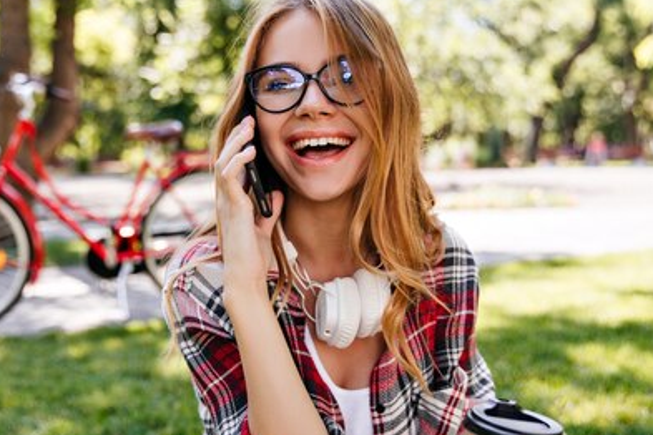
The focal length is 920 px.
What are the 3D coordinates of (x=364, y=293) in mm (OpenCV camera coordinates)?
(72, 142, 1722)

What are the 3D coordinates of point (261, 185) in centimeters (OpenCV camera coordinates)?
(-12, -6, 169)

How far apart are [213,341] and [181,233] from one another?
420 centimetres

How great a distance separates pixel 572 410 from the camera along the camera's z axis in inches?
138

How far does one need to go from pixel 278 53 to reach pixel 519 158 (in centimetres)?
4036

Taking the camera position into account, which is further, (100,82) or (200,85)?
(100,82)

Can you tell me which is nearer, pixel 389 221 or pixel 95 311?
pixel 389 221

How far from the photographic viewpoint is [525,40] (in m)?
26.7

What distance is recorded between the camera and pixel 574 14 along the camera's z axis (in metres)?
29.9

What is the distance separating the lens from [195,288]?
1705 mm

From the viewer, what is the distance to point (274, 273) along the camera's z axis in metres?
1.72

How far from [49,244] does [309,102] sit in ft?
25.0

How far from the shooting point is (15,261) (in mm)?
5215

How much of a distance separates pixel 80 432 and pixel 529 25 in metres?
24.6

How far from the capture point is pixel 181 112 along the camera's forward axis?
2852 cm

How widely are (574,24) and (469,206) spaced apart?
69.7 feet

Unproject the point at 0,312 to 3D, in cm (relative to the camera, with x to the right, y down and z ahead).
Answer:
(-188, 55, 523)

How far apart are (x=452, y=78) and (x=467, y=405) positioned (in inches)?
597

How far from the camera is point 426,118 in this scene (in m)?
1.98

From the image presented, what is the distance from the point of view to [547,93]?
1875 centimetres

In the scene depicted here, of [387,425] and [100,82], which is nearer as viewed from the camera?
[387,425]

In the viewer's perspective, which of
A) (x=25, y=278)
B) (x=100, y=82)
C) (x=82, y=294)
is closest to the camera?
(x=25, y=278)

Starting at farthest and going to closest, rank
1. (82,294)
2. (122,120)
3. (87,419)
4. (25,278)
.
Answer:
(122,120), (82,294), (25,278), (87,419)
